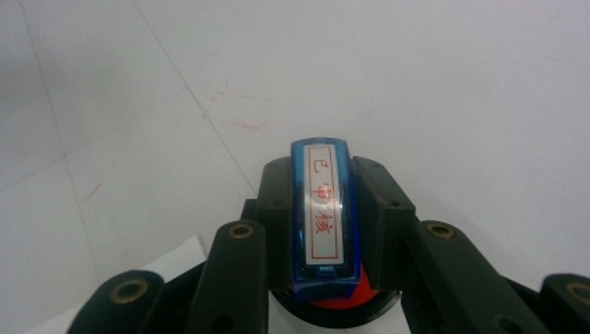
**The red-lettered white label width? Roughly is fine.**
roughly 1 cm

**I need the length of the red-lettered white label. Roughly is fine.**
roughly 4 cm

